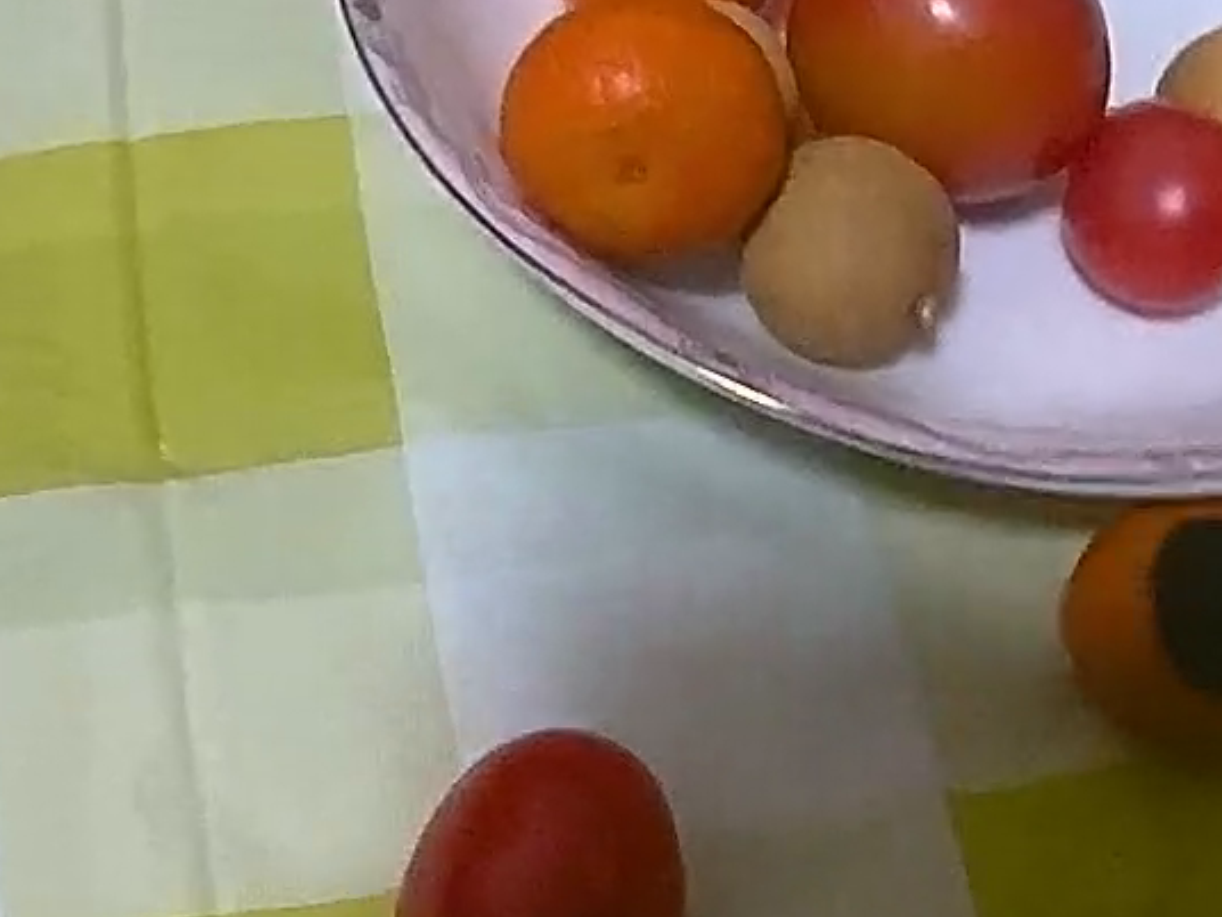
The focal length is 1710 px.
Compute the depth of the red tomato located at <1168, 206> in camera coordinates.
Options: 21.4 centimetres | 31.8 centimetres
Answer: 21.4 centimetres
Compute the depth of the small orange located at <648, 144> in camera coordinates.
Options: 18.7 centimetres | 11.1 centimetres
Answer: 18.7 centimetres
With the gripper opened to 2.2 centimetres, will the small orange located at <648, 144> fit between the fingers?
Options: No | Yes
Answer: No
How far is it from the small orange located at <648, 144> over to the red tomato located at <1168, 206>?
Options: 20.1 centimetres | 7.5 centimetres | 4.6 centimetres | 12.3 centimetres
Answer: 7.5 centimetres
